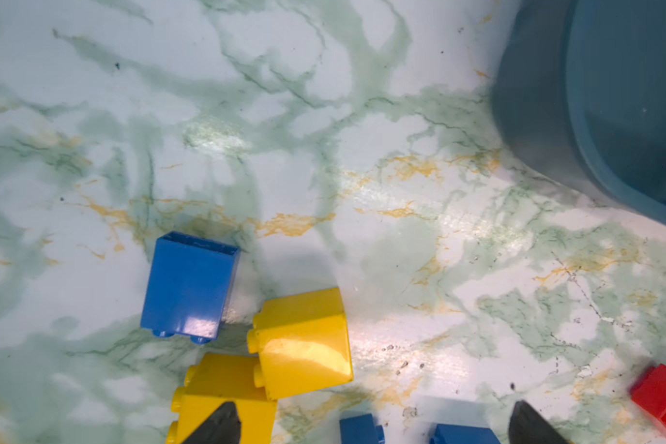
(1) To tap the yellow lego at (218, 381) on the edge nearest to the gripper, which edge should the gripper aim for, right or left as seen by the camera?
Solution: right
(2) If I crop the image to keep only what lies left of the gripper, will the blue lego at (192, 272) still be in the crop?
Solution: yes
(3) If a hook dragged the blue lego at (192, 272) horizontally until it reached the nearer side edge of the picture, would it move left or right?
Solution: left
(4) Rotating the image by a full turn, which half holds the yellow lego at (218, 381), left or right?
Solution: left
